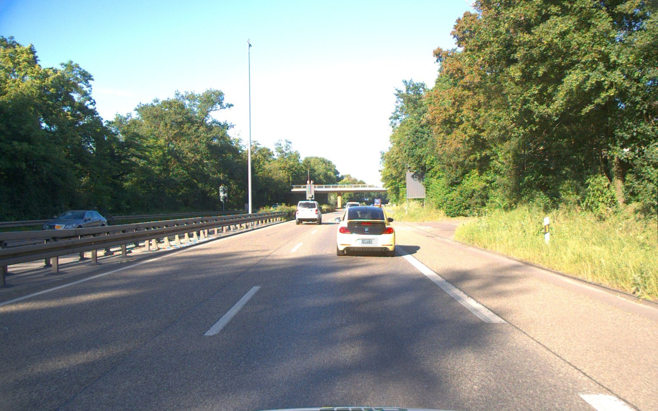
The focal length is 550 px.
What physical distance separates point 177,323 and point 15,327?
77.0 inches

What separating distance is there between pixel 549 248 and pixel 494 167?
16758mm

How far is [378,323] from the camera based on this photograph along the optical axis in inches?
285

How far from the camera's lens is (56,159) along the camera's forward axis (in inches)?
1649

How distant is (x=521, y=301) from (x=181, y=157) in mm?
67596

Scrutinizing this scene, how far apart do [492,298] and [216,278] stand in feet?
18.8

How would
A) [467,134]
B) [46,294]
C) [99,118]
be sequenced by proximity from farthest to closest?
1. [99,118]
2. [467,134]
3. [46,294]

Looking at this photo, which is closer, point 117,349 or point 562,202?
point 117,349

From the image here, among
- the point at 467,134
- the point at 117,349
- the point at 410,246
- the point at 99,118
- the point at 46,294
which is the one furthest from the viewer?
the point at 99,118

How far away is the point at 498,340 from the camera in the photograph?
21.2 feet

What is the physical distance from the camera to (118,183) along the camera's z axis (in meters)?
56.7

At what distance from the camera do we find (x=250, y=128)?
143 ft

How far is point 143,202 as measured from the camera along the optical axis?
6367 centimetres

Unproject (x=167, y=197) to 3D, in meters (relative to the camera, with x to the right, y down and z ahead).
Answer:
(-21.85, -0.57, 72.29)

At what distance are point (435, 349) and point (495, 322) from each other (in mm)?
1843

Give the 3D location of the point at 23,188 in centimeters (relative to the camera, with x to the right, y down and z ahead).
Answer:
(-2204, -89, 3925)

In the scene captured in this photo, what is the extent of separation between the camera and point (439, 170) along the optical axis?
165 feet

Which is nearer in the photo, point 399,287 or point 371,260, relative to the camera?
point 399,287

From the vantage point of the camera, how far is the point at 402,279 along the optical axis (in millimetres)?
11784

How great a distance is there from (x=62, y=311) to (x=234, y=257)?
859 centimetres

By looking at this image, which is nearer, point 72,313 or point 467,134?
point 72,313

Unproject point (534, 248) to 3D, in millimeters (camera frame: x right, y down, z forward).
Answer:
(5519, 1209, 15264)

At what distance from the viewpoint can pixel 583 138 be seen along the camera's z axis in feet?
64.1
